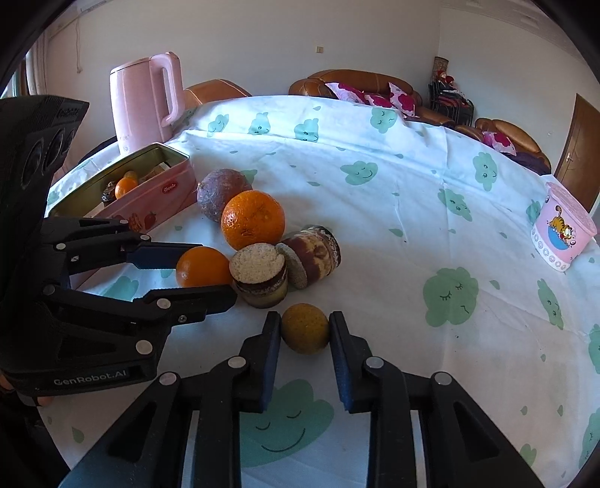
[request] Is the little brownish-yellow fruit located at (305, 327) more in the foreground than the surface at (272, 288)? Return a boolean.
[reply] true
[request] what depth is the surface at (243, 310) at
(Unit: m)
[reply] The z-distance from the camera to the surface at (243, 310) is 0.141 metres.
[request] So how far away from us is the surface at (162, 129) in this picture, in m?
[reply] The distance from the camera to the surface at (162, 129) is 0.373 metres.
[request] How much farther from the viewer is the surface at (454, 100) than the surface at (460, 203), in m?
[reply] The surface at (454, 100) sits deeper in the scene than the surface at (460, 203), by 2.064 metres.
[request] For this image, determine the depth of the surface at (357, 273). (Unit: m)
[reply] From the viewpoint of this photo, the surface at (357, 273) is 0.161 metres away.
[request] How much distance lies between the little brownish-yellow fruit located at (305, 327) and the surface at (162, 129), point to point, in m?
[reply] The Euclidean distance from the little brownish-yellow fruit located at (305, 327) to the surface at (162, 129) measures 0.513 metres.
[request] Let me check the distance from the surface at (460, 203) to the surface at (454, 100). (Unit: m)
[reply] The segment joining the surface at (460, 203) and the surface at (454, 100) has a length of 3.771 metres.
